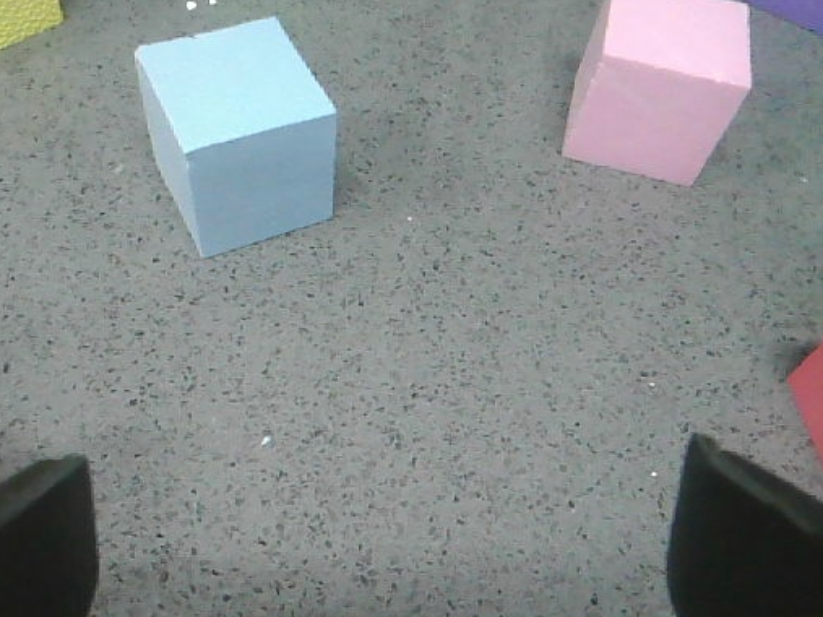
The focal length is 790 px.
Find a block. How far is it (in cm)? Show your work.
Pixel: (242, 122)
Edges: (221, 30), (268, 237)
Size in pixels = √((268 - 221)² + (237 - 30)²) = 212 px
Real size ≈ 8.3 cm
Distance = focal length × real size / size in pixels = 790 × 8.3 / 212 = 30.9 cm
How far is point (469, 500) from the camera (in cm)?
28.0
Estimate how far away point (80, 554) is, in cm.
9.4
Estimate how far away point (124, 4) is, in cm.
41.4
